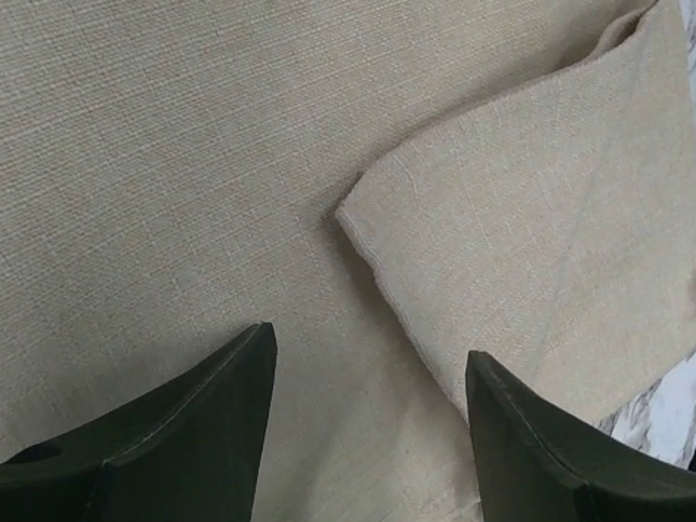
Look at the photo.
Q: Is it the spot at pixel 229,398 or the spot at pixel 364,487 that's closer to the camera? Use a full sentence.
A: Depth-wise, of the spot at pixel 229,398 and the spot at pixel 364,487, the nearer is the spot at pixel 229,398.
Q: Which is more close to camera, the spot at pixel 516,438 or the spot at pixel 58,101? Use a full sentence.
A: Comparing the spot at pixel 516,438 with the spot at pixel 58,101, the nearer to the camera is the spot at pixel 516,438.
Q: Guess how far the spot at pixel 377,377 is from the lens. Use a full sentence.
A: The distance between the lens and the spot at pixel 377,377 is 17.7 cm.
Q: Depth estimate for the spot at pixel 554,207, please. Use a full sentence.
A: From the look of it, the spot at pixel 554,207 is 18.2 cm from the camera.
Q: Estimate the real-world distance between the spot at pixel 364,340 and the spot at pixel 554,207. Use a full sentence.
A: Measured point to point, the spot at pixel 364,340 and the spot at pixel 554,207 are 7.4 cm apart.
